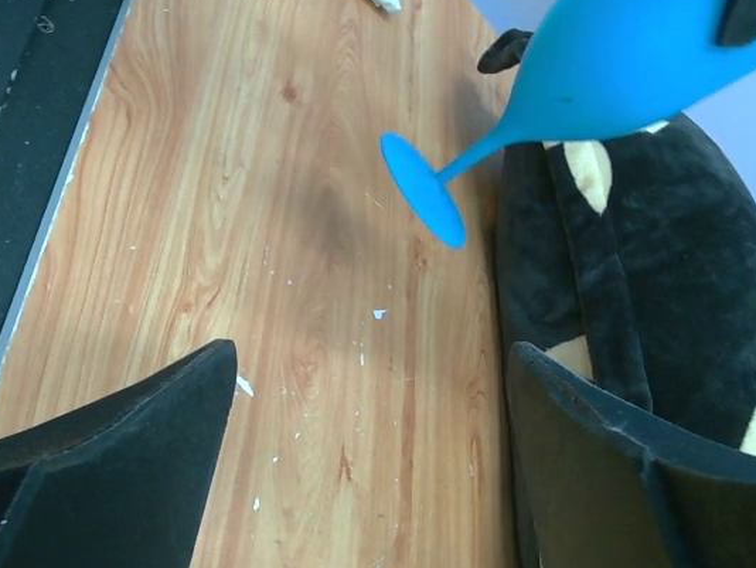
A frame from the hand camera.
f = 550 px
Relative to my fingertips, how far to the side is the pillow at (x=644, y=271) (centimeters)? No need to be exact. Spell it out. right: twenty-one centimetres
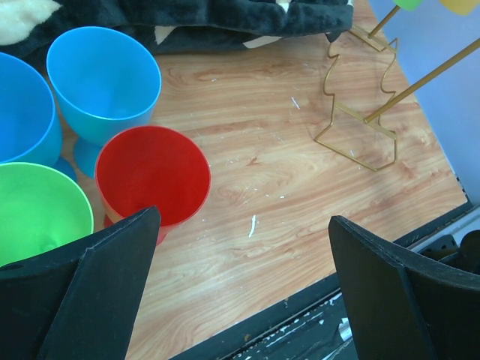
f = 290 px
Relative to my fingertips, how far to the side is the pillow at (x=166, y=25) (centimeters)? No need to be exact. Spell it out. left: nine centimetres
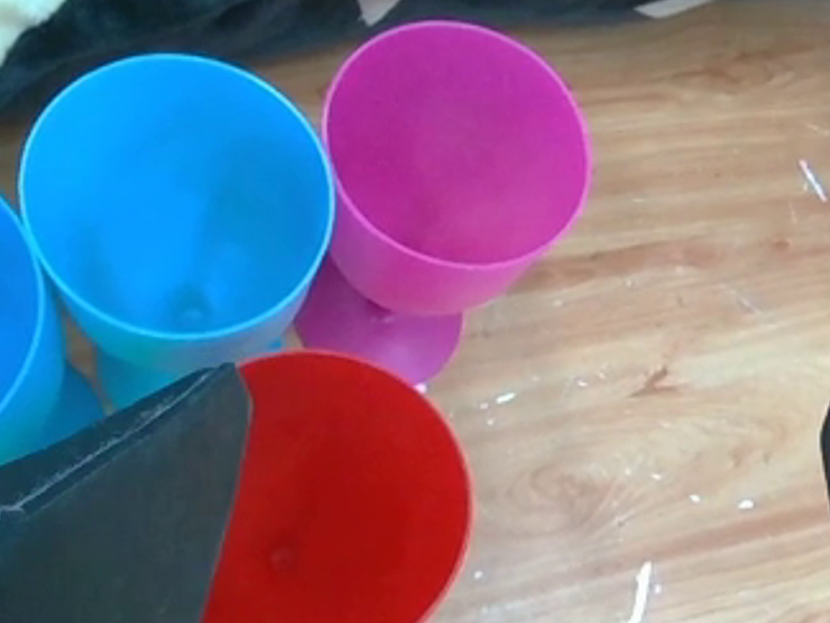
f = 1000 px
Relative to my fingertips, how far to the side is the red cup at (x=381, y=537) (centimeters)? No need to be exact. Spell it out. left: five centimetres
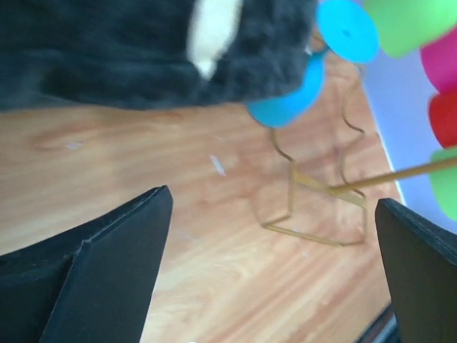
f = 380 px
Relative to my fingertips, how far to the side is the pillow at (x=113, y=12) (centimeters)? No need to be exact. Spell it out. left: nine centimetres
